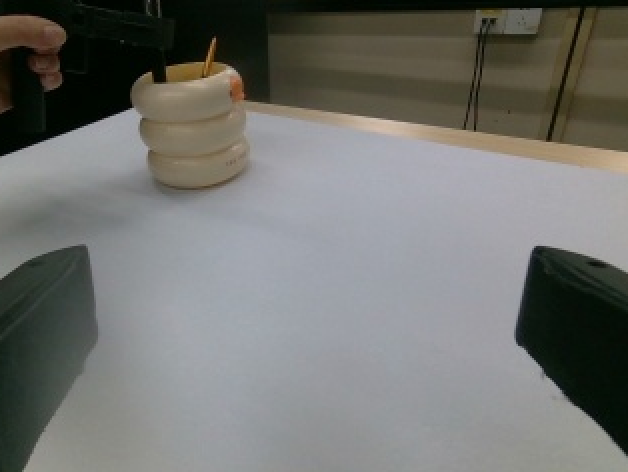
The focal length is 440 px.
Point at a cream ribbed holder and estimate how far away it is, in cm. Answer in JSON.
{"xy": [191, 109], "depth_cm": 36.7}
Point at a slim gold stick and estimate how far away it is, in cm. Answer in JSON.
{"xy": [211, 51], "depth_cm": 42.0}
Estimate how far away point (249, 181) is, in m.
0.420
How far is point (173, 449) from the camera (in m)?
0.195
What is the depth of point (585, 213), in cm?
31.8
